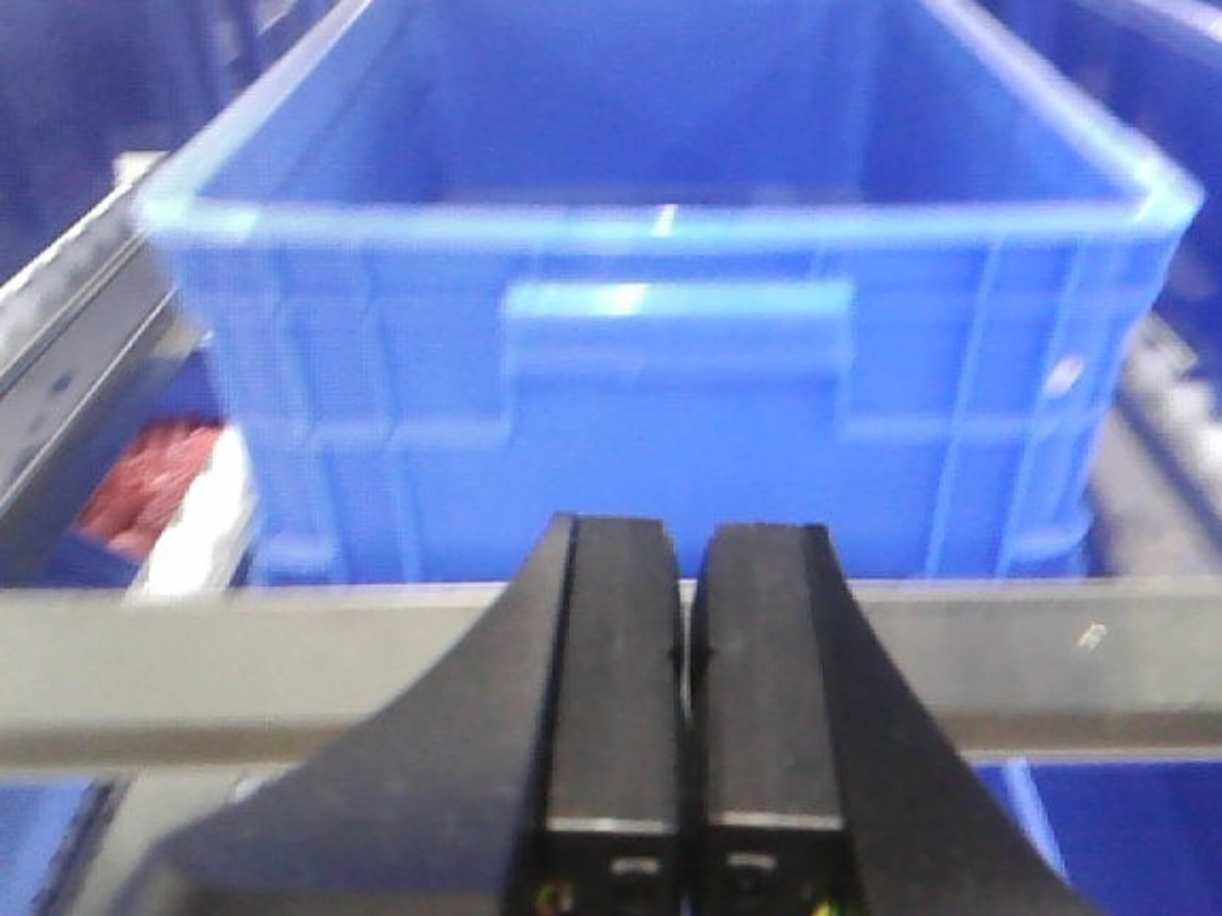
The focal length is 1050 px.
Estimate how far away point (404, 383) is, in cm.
33.9
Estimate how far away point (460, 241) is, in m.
0.306
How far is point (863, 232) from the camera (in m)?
0.306
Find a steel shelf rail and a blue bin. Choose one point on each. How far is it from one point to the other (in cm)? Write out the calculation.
Steel shelf rail: at (1106, 651), depth ≈ 38.2 cm
Blue bin: at (662, 324), depth ≈ 31.7 cm
Offset in the image plane ≈ 19.8 cm
Depth offset = 38.2 − 31.7 = 6.5 cm
Distance = √(offset in the image plane² + depth offset²) = √(19.8² + 6.5²) = 20.8 cm
